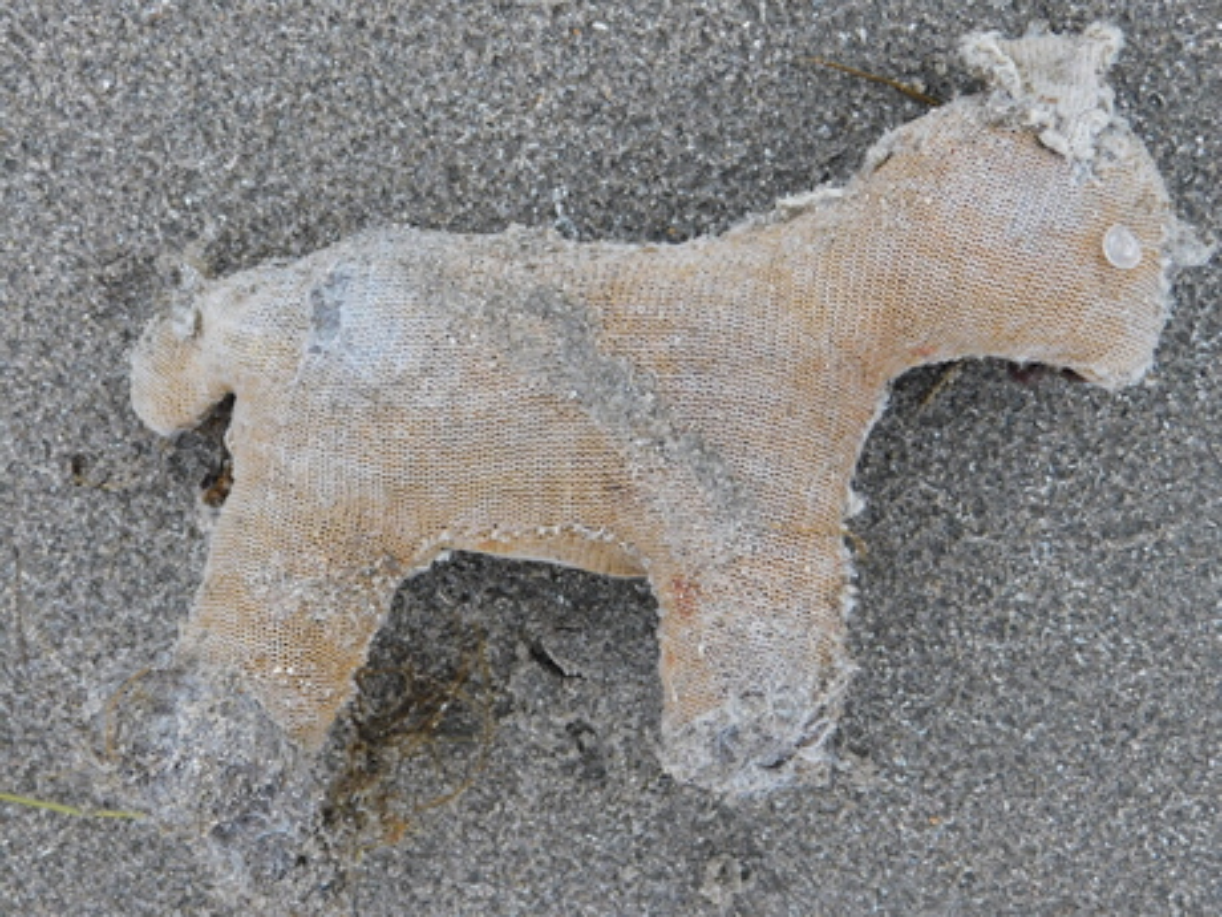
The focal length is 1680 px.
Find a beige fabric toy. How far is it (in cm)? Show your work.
Location: (652, 402)
Endpoints: (213, 554), (1178, 227)
Apparent size = √((1178 − 213)² + (554 − 227)²) = 1019 px
Actual size ≈ 14.5 cm
Depth = focal length × actual size / apparent size = 1680 × 14.5 / 1019 = 23.9 cm
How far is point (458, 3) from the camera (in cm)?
27.8
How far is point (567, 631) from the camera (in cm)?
28.8
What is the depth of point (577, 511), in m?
0.240
